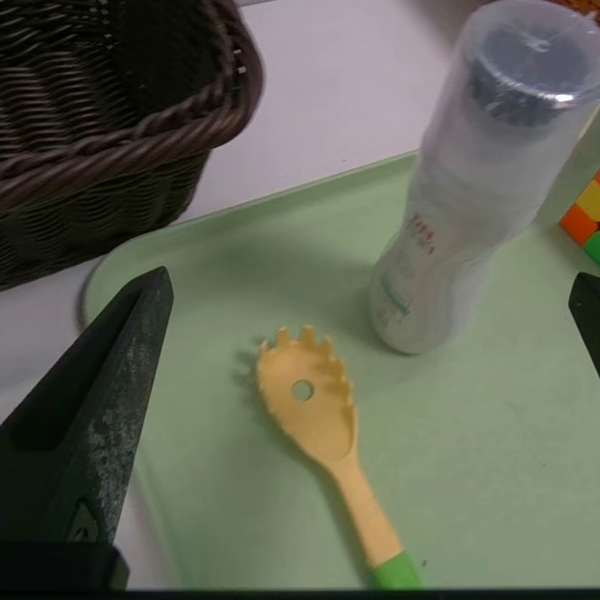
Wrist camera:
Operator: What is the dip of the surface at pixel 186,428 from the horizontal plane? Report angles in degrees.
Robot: 1 degree
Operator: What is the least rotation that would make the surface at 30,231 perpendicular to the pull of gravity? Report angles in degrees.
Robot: 70 degrees
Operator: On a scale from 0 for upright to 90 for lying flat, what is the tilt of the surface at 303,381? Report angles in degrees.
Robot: 86 degrees
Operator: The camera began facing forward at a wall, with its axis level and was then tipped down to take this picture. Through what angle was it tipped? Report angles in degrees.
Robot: 61 degrees
